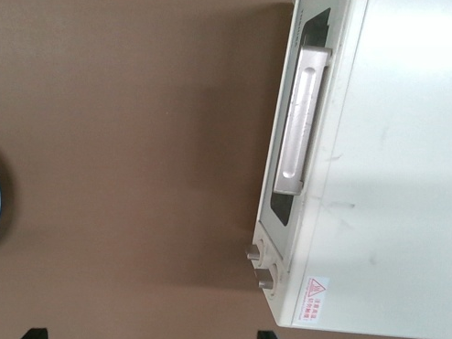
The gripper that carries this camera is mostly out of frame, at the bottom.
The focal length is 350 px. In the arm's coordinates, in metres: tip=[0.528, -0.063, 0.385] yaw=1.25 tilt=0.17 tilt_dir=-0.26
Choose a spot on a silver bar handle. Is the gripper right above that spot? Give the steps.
Silver bar handle: at (312, 58)
Spot straight below the gripper: (172, 170)
Gap right in the image ≈ 0.128 m
Gap up in the image ≈ 0.130 m
Image right, in the arm's axes = (cos(yaw), sin(yaw)) = (cos(1.25), sin(1.25)) = (0.315, 0.949)
Image up, in the arm's axes = (-sin(yaw), cos(yaw)) = (-0.949, 0.315)
Move = gap right × image right + gap up × image up = 0.128 × (0.315, 0.949) + 0.130 × (-0.949, 0.315) = (-0.083, 0.162) m
New position = tip + move = (0.528, -0.063) + (-0.083, 0.162) = (0.445, 0.099) m
Length of the move = √((-0.083)² + 0.162²) = 0.182 m
Lined up (within 0.02 m)? 0.182 ≥ 0.02, so no
